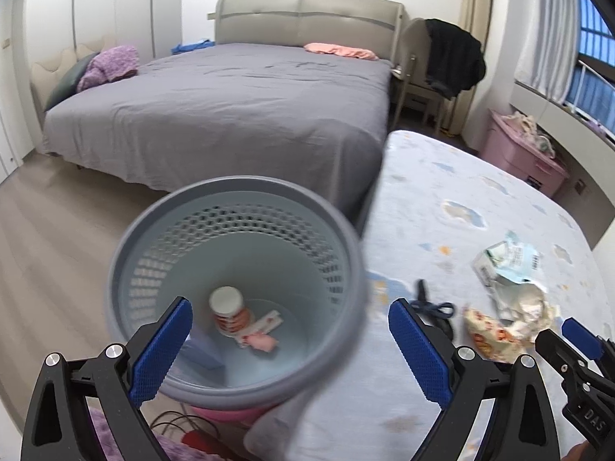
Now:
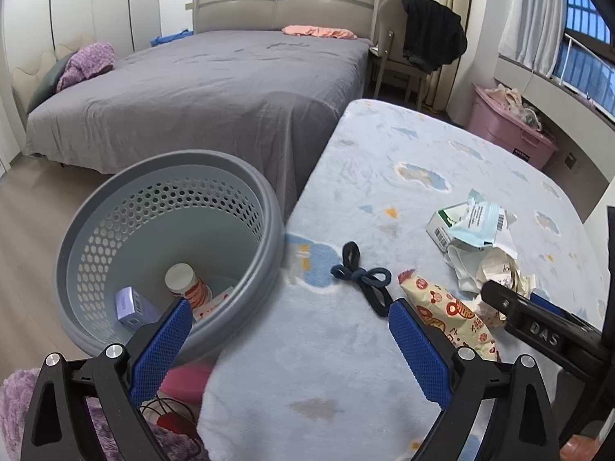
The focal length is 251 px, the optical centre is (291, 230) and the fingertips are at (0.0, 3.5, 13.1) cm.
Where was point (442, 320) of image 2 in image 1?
[492, 344]
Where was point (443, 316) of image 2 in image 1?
[494, 341]
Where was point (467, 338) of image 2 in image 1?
[510, 358]
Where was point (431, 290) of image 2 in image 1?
[486, 321]
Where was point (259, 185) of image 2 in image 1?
[338, 222]
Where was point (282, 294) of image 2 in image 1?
[368, 328]
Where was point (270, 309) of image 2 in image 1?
[359, 342]
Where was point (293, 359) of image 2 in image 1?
[382, 384]
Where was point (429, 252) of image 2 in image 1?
[476, 286]
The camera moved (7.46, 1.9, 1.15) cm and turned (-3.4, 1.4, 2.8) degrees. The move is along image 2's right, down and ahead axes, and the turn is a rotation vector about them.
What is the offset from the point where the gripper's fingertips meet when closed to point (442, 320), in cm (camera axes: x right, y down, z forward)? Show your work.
Same point in image 1: (492, 344)
Lens distortion: too large to triangulate
Depth ~ 16.2 cm
Right of the camera ~ 11.9 cm
Down from the camera ~ 7.1 cm
From the fingertips = (right, down, depth) - fingertips = (11.9, 7.1, 16.2) - (0.0, 3.5, 13.1) = (11.9, 3.6, 3.1) cm
Would the fingertips close on that exact spot? no
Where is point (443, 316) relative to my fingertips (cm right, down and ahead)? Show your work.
Same point in image 1: (494, 341)
Lens distortion: too large to triangulate
Depth ~ 16.0 cm
Right of the camera ~ 11.8 cm
Down from the camera ~ 6.7 cm
From the fingertips = (right, down, depth) - fingertips = (11.8, 6.7, 16.0) - (0.0, 3.5, 13.1) = (11.8, 3.2, 2.9) cm
Would the fingertips close on that exact spot? no
